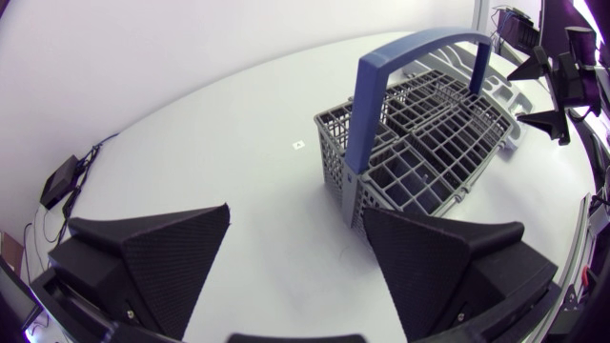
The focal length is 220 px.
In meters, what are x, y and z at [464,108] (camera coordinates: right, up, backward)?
(0.195, 0.055, -0.190)

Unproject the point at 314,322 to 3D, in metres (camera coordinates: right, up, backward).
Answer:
(0.019, -0.181, -0.183)

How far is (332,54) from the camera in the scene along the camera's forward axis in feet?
1.915

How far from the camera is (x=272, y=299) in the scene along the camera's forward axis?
0.678 feet

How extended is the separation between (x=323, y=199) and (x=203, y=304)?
215 mm

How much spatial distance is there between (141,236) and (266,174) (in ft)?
0.932

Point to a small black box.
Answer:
(58,181)

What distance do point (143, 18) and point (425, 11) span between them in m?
1.088

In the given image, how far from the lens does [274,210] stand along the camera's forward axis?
0.287 m

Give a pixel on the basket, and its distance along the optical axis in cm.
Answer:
[430,133], 17.5 cm

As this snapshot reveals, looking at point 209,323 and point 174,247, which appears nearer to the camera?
point 174,247

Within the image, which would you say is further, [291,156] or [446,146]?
[291,156]

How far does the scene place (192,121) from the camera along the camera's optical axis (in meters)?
0.465

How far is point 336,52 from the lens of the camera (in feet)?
1.934

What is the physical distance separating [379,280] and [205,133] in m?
0.407

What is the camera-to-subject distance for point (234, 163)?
35.6 cm

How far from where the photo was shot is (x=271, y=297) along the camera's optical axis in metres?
0.208

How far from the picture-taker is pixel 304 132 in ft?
1.238

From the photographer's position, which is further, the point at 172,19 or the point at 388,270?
the point at 172,19
